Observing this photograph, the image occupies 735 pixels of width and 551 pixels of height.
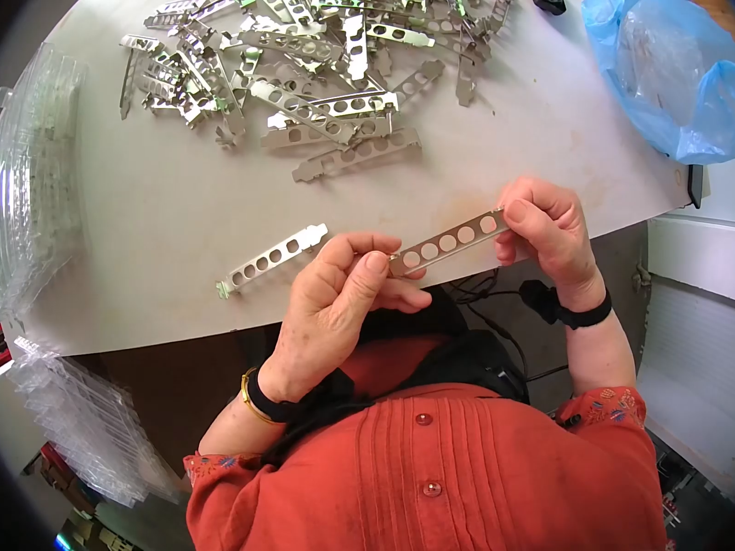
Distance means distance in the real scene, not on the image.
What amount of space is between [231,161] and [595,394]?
47.4cm

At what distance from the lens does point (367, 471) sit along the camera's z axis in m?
0.164

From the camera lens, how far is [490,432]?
180 mm

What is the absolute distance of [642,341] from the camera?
105.9 cm

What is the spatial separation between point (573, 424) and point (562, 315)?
133 mm

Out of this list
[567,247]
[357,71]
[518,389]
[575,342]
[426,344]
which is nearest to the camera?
[567,247]

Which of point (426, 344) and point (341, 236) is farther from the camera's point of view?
point (426, 344)

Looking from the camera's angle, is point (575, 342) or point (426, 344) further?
point (426, 344)

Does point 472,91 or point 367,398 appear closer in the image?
point 472,91

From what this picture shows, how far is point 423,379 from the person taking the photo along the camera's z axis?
314 millimetres

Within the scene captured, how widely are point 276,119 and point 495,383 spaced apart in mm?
367

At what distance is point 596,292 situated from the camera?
208 millimetres

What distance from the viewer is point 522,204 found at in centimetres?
17.6

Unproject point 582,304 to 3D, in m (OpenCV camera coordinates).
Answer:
(0.211, 0.033, 0.217)

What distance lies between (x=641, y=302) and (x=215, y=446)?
187.7 cm

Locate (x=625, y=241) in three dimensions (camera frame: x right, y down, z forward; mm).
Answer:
(1330, -150, 990)

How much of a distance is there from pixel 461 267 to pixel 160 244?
1.051 ft

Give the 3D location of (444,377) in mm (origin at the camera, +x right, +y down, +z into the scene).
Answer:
(90, 122, 312)

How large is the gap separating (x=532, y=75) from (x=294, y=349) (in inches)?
14.58

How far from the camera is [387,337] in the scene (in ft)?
1.269

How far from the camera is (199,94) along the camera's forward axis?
0.212m

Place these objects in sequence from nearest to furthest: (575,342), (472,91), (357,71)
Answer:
(357,71), (472,91), (575,342)

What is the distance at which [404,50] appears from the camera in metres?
0.213
